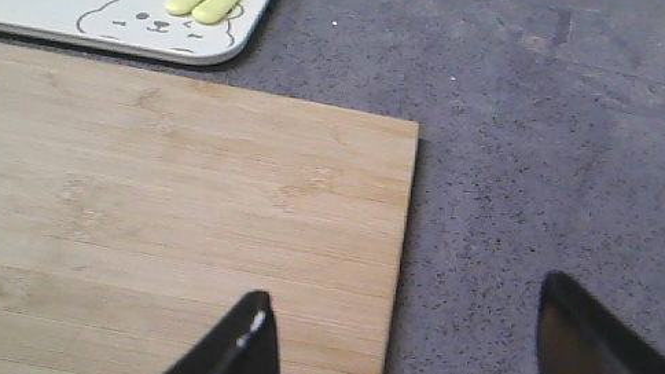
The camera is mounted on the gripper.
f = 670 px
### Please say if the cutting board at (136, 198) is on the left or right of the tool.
Left

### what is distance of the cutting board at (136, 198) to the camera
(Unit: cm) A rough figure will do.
36 cm

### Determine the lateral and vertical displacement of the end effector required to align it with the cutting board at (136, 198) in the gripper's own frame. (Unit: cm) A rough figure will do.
Left: 15 cm, down: 8 cm

